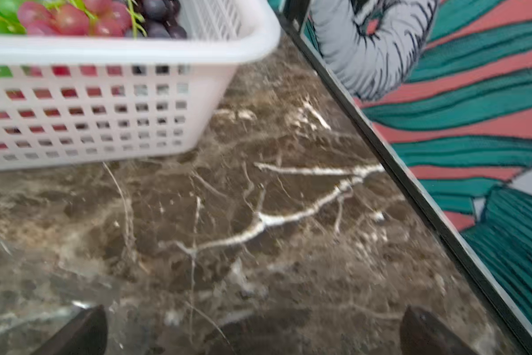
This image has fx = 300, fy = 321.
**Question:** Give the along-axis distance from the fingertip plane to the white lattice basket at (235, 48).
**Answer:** 8.2 cm.

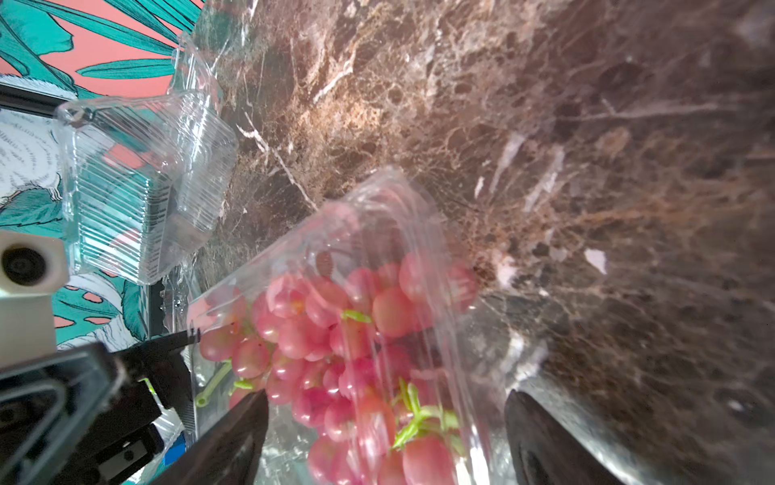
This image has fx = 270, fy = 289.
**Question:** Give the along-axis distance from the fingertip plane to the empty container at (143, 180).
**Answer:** 14.9 cm.

